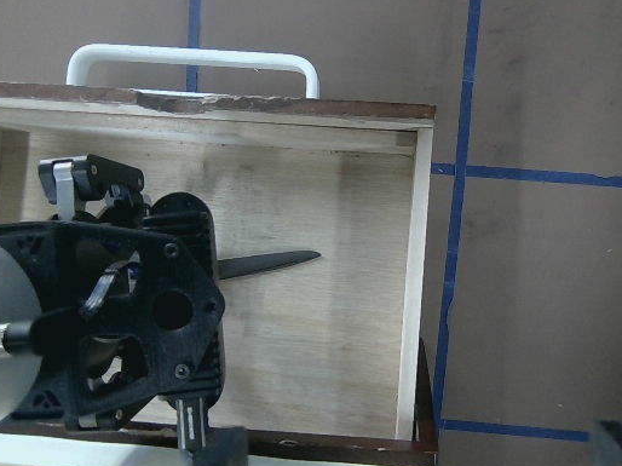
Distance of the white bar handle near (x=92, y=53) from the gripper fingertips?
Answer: 33.7 centimetres
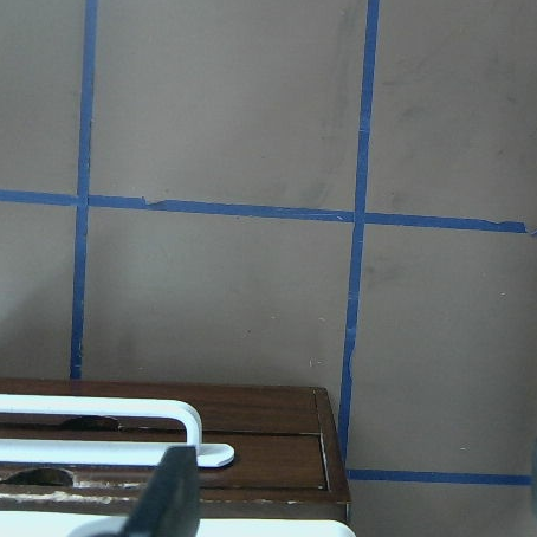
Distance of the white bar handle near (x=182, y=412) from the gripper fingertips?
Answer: 21.9 centimetres
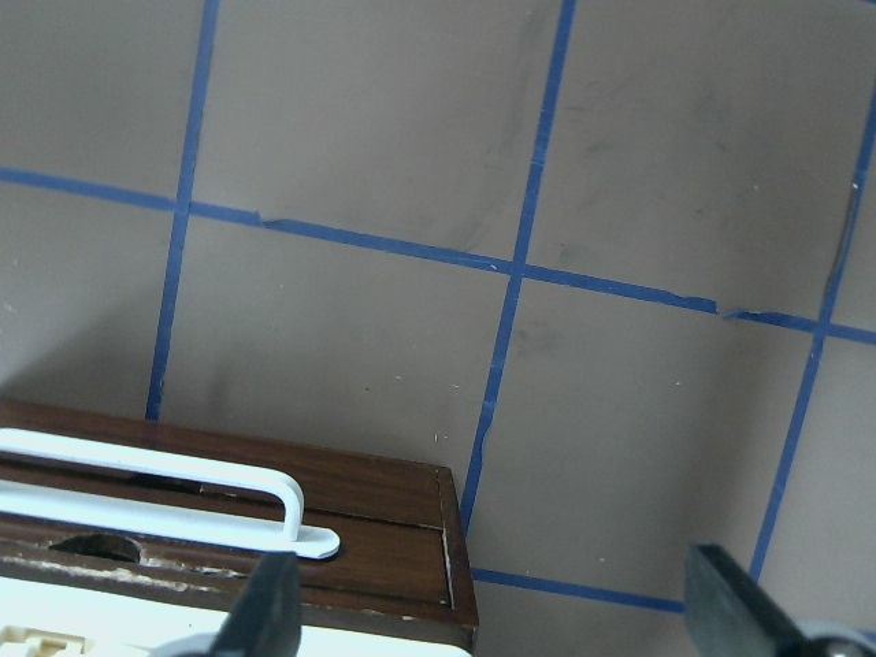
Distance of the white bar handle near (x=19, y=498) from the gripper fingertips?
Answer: 26.3 centimetres
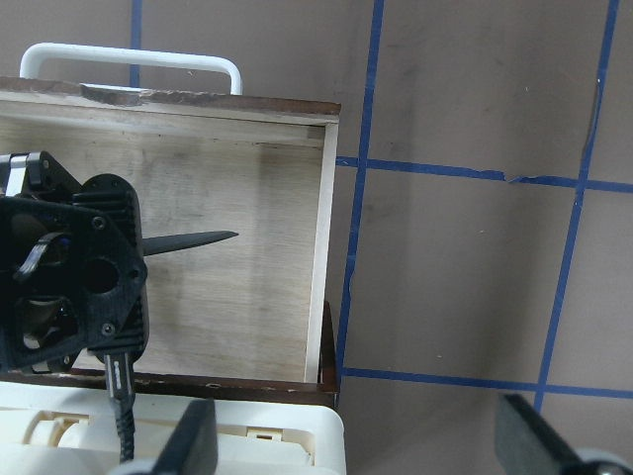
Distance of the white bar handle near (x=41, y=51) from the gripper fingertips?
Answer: 35.1 centimetres
